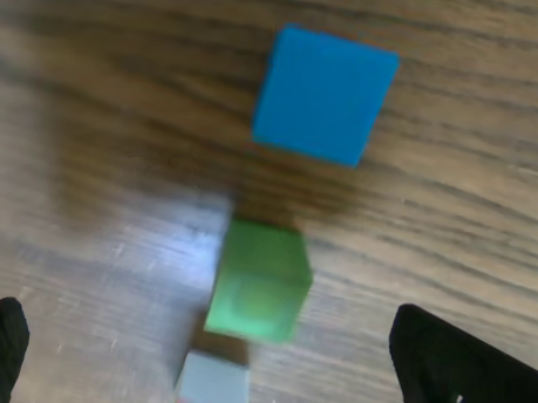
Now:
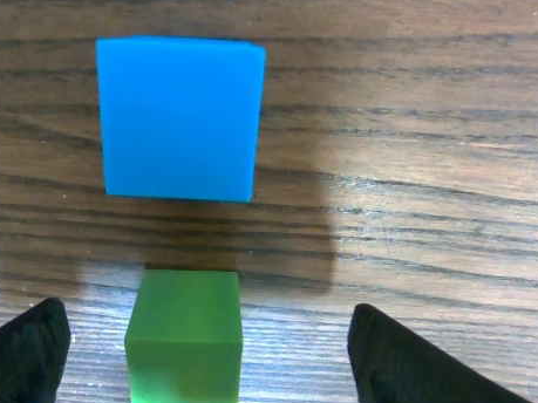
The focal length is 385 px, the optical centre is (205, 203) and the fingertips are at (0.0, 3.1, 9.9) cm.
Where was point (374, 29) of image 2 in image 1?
[464, 64]
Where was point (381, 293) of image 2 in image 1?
[414, 279]
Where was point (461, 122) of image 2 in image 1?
[514, 149]
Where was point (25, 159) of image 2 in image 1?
[166, 109]
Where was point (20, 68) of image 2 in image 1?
[187, 38]
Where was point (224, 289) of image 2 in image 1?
[294, 246]
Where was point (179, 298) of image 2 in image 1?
[261, 244]
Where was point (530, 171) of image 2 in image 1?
out of view
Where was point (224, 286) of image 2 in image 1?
[293, 246]
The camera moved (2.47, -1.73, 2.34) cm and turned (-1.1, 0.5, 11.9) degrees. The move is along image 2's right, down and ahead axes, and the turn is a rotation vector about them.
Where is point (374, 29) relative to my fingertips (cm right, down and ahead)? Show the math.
Match in image 1: (464, 64)
Lens distortion: small
Without the rotation = (464, 64) rotated by (1.1, -0.5, -11.9) degrees = (426, 6)
Disparity in x = 426 − 374 = 52 px
Pixels from centre = 426 − 205 = 221 px
Depth = (focal length × move right − pixels from centre × move ahead) / disparity = (385 × 2.47 − 221 × 2.34) / 52 = (950.95 − 517.14) / 52 = 433.81 / 52 = 8.3 cm
Right of the camera = (x − centre x) × depth / focal length = (374 − 205) × 8.3 / 385 = 3.6 cm
Down from the camera = (y − centre y) × depth / focal length = (29 − 203) × 8.3 / 385 = -3.8 cm
From the fingertips = (right, down, depth) − fingertips = (3.6, -3.8, 8.3) − (0.0, 3.1, 9.9) = (3.6, -6.9, -1.6) cm
Between the fingers? no
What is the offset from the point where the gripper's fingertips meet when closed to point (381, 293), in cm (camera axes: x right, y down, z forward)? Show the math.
Match in image 1: (414, 279)
Lens distortion: small
Without the rotation = (414, 279) rotated by (1.1, -0.5, -11.9) degrees = (419, 227)
Disparity in y = 227 − 293 = -66 px
Pixels from centre = 227 − 203 = 24 px
Depth = (focal length × move down − pixels from centre × move ahead) / disparity = (385 × (-1.73) − 24 × 2.34) / (-66) = (-666.05 − 56.16) / (-66) = -722.21 / (-66) = 10.9 cm
Right of the camera = (x − centre x) × depth / focal length = (381 − 205) × 10.9 / 385 = 5.0 cm
Down from the camera = (y − centre y) × depth / focal length = (293 − 203) × 10.9 / 385 = 2.5 cm
From the fingertips = (right, down, depth) − fingertips = (5.0, 2.5, 10.9) − (0.0, 3.1, 9.9) = (5.0, -0.6, 1.0) cm
Between the fingers? maybe
